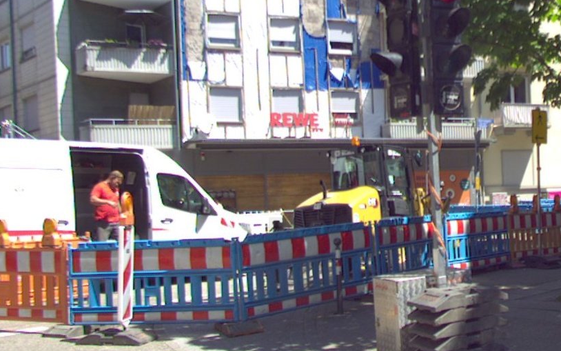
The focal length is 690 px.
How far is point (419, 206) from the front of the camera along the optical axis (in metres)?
13.0

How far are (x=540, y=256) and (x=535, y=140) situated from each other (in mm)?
18921

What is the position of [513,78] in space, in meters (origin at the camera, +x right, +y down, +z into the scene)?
(10.50, -4.34, 30.11)

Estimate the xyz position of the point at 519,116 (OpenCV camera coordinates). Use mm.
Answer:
(10350, -2534, 28697)

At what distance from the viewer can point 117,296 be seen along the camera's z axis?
1230 cm

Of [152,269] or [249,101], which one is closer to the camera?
[152,269]

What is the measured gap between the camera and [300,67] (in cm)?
2783

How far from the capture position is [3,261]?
9.35 meters

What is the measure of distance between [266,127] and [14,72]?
11.0 metres

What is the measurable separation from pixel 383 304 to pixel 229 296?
3636 mm

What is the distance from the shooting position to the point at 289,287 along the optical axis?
12162 mm

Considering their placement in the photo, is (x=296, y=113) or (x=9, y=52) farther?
(x=9, y=52)

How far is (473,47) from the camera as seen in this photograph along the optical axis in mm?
5065

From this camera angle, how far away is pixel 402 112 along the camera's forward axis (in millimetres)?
30102

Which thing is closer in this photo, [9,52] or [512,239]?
[512,239]

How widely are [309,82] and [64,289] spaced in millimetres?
18462

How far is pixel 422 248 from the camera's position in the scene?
9.82m

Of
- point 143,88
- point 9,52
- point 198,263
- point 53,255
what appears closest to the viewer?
point 198,263

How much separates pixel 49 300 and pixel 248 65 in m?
18.0

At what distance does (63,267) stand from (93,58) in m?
18.7

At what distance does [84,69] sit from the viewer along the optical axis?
27096 millimetres

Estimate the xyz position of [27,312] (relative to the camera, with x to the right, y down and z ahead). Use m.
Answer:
(-3.68, 1.99, 11.01)

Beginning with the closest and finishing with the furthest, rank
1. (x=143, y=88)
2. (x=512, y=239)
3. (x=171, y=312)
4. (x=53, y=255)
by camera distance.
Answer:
1. (x=53, y=255)
2. (x=171, y=312)
3. (x=512, y=239)
4. (x=143, y=88)
